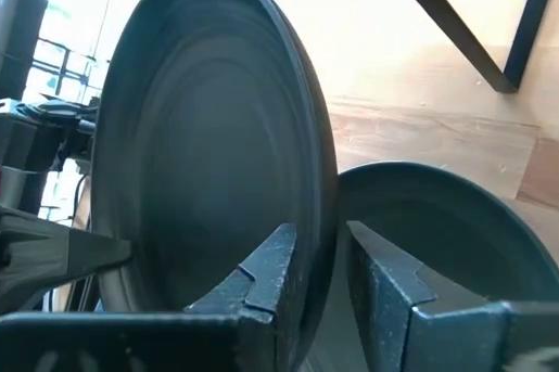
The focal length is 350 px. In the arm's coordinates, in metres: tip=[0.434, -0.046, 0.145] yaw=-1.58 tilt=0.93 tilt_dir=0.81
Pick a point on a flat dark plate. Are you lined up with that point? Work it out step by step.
Flat dark plate: at (443, 242)
Where the gripper would land if lowered vertically: (320, 237)
Gap right in the image ≈ -0.016 m (as if seen from straight overhead; perspective puts the point's pixel right of the landing spot)
Gap up in the image ≈ 0.003 m
Image right, in the arm's axes = (cos(yaw), sin(yaw)) = (cos(-1.58), sin(-1.58)) = (-0.009, -1.000)
Image up, in the arm's axes = (-sin(yaw), cos(yaw)) = (1.000, -0.009)
Move = gap right × image right + gap up × image up = -0.016 × (-0.009, -1.000) + 0.003 × (1.000, -0.009) = (0.003, 0.016) m
Target = tip + move = (0.434, -0.046) + (0.003, 0.016) = (0.437, -0.030) m
Length of the move = √(0.003² + 0.016²) = 0.016 m
Lined up (within 0.02 m)? 0.016 < 0.02, so yes
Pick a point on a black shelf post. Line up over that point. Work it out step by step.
Black shelf post: at (524, 36)
Where the gripper would land if lowered vertically: (320, 237)
Gap right in the image ≈ 0.042 m
Gap up in the image ≈ 0.125 m
Image right, in the arm's axes = (cos(yaw), sin(yaw)) = (cos(-1.58), sin(-1.58)) = (-0.009, -1.000)
Image up, in the arm's axes = (-sin(yaw), cos(yaw)) = (1.000, -0.009)
Move = gap right × image right + gap up × image up = 0.042 × (-0.009, -1.000) + 0.125 × (1.000, -0.009) = (0.125, -0.043) m
Target = tip + move = (0.434, -0.046) + (0.125, -0.043) = (0.559, -0.089) m
Length of the move = √(0.125² + (-0.043)²) = 0.132 m
Lined up before the move (within 0.02 m)? 0.132 ≥ 0.02, so no
